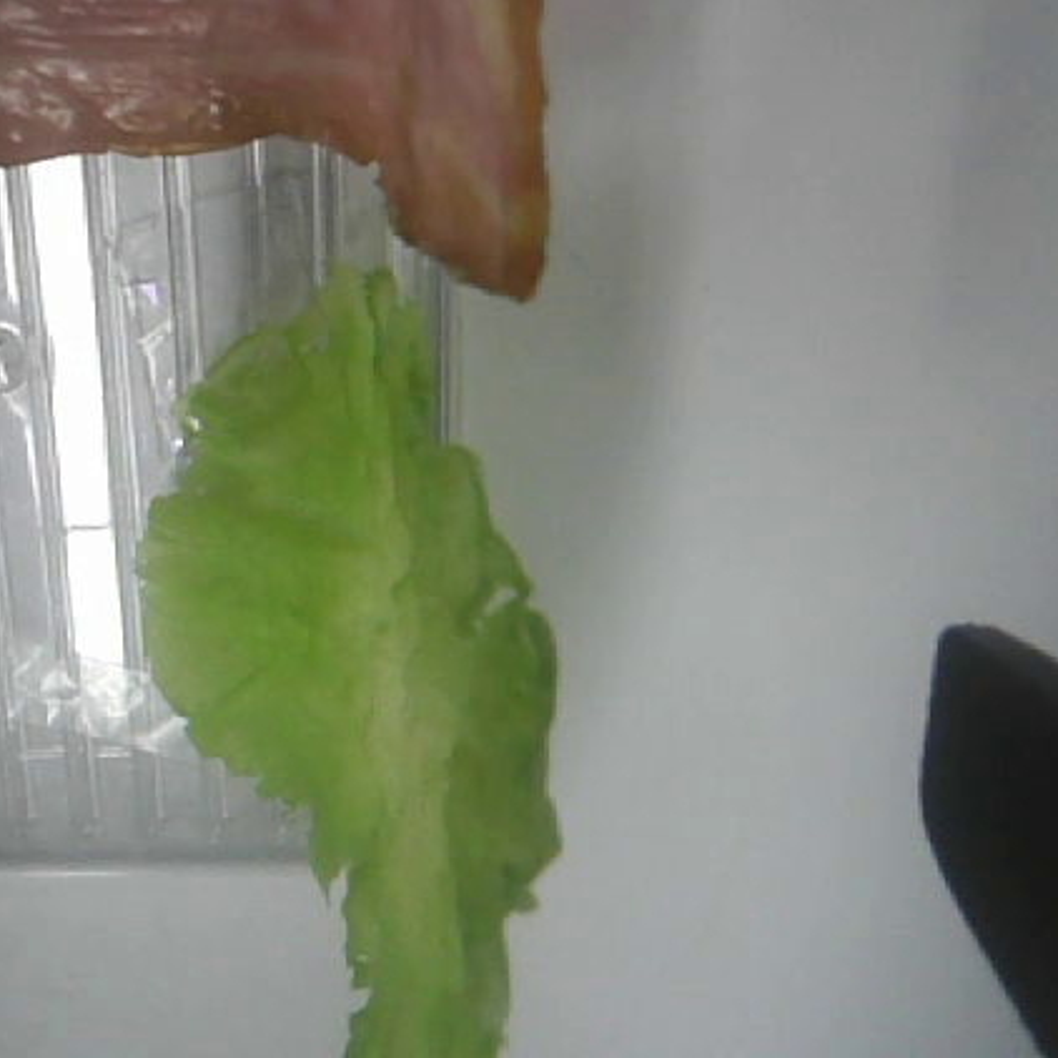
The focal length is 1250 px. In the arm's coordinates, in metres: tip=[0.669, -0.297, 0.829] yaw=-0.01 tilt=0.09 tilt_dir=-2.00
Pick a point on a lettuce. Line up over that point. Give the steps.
Lettuce: pixel (347, 638)
Spot straight below the gripper: (433, 650)
Error right in the picture ≈ -0.013 m
Error up in the picture ≈ -0.028 m
Picture right, in the arm's axes = (cos(yaw), sin(yaw)) = (cos(-0.01), sin(-0.01)) = (1.000, -0.010)
Picture up, in the arm's axes = (-sin(yaw), cos(yaw)) = (0.010, 1.000)
Move = error right × picture right + error up × picture up = -0.013 × (1.000, -0.010) + (-0.028) × (0.010, 1.000) = (-0.013, -0.028) m
New position = tip + move = (0.669, -0.297) + (-0.013, -0.028) = (0.656, -0.325) m
Length of the move = √((-0.013)² + (-0.028)²) = 0.031 m
Lined up to begin with (within 0.02 m)? 0.031 ≥ 0.02, so no
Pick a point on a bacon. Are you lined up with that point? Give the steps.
Bacon: pixel (81, 3)
Spot straight below the gripper: (433, 650)
Error right in the picture ≈ -0.050 m
Error up in the picture ≈ 0.056 m
Picture right, in the arm's axes = (cos(yaw), sin(yaw)) = (cos(-0.01), sin(-0.01)) = (1.000, -0.010)
Picture up, in the arm's axes = (-sin(yaw), cos(yaw)) = (0.010, 1.000)
Move = error right × picture right + error up × picture up = -0.050 × (1.000, -0.010) + 0.056 × (0.010, 1.000) = (-0.049, 0.057) m
New position = tip + move = (0.669, -0.297) + (-0.049, 0.057) = (0.620, -0.240) m
Length of the move = √((-0.049)² + 0.057²) = 0.075 m
Lined up (within 0.02 m)? 0.075 ≥ 0.02, so no
